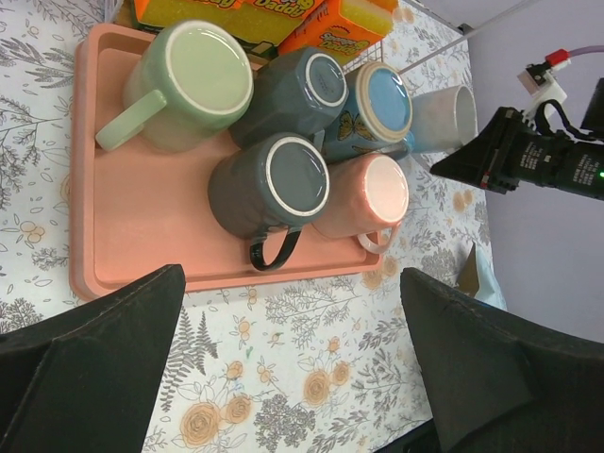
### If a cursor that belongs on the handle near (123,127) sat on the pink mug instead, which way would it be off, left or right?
right

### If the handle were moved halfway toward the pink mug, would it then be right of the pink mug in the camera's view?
no

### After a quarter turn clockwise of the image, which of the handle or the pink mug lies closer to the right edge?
the handle

